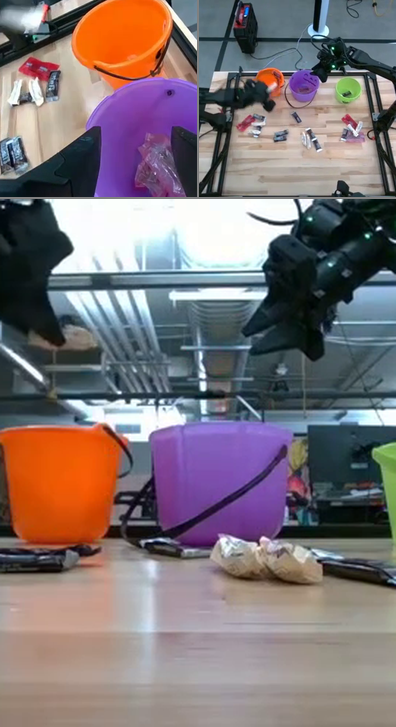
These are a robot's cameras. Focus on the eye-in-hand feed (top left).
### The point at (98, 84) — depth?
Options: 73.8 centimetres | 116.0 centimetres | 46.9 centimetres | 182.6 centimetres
46.9 centimetres

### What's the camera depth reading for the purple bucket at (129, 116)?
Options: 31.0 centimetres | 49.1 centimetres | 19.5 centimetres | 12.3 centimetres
31.0 centimetres

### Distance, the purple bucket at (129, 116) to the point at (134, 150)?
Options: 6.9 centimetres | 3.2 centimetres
6.9 centimetres

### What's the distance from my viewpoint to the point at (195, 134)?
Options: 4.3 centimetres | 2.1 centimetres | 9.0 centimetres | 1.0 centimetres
9.0 centimetres

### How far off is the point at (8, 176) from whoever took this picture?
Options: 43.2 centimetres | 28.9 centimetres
43.2 centimetres

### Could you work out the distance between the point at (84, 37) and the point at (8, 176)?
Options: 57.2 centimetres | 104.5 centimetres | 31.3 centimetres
31.3 centimetres

